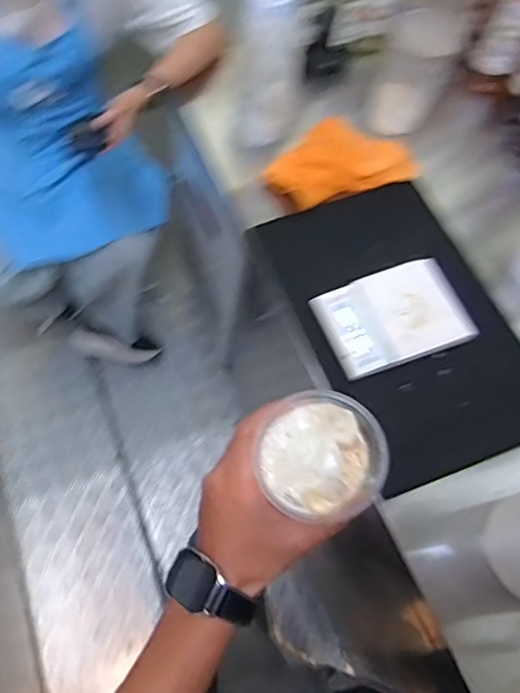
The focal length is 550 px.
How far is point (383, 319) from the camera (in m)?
0.768
